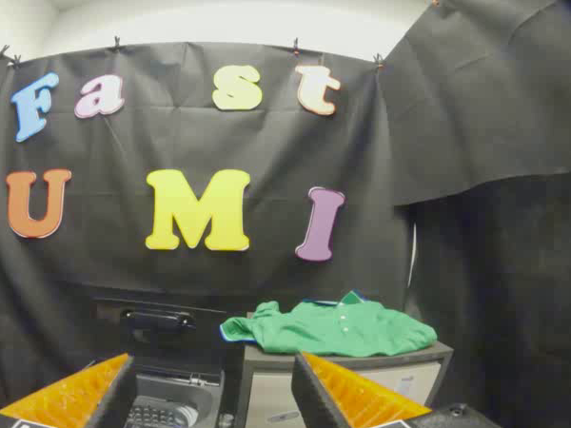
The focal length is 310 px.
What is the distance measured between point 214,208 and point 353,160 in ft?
1.861

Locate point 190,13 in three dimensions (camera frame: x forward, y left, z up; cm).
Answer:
(111.3, 37.0, 112.9)

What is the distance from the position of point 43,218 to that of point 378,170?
1.322 m

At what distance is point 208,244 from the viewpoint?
1019mm

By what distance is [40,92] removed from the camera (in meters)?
0.917

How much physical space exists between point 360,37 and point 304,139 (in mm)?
792

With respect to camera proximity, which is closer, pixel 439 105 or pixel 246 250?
pixel 439 105

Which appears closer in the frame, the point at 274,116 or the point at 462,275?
the point at 462,275

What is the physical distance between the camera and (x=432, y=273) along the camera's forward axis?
96.4 cm

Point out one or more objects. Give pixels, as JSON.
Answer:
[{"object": "green shirt", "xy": [330, 328]}]

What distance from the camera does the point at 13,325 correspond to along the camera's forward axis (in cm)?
81.2

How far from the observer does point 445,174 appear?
836mm

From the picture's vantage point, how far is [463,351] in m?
0.711

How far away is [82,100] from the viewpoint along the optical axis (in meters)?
0.957

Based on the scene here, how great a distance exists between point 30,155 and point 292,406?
1330 millimetres

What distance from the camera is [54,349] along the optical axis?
2.804 feet

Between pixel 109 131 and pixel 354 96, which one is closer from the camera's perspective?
pixel 109 131

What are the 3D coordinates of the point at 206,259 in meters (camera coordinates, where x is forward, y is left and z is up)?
(1.018, 0.271, -0.178)
